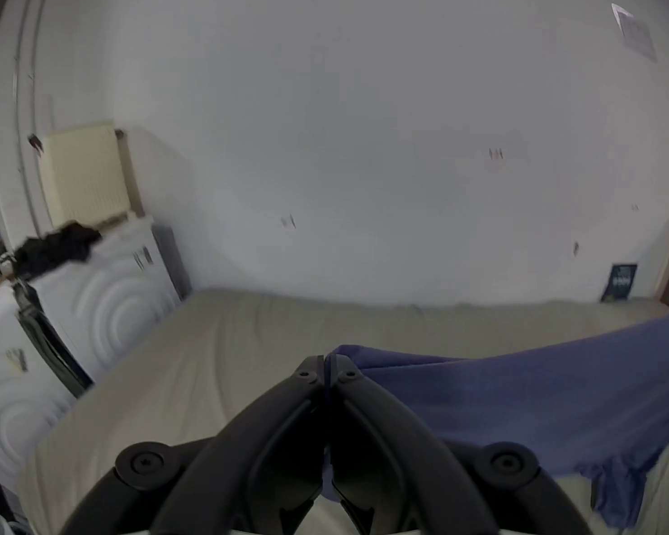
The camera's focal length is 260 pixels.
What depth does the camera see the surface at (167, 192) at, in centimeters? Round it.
Around 94 centimeters
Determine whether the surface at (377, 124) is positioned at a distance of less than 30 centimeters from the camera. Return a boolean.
False
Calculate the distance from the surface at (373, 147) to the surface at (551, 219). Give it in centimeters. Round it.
Around 60 centimeters
